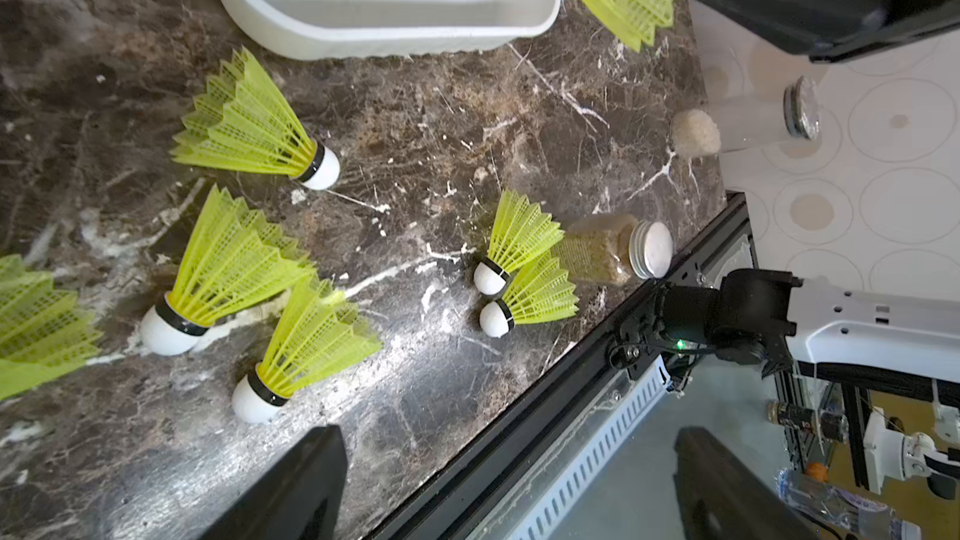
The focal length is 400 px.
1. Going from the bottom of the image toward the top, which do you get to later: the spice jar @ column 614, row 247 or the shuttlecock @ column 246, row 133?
The shuttlecock.
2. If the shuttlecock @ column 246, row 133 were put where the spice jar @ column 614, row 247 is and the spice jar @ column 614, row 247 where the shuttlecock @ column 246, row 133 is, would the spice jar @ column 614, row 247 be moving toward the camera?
Yes.
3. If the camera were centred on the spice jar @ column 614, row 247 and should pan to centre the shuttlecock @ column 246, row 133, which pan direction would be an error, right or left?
Right.
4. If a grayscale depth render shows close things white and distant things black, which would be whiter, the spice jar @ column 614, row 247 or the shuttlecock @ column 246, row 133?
The shuttlecock.
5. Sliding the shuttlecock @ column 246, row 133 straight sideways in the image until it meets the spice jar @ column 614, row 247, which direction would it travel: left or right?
Right.
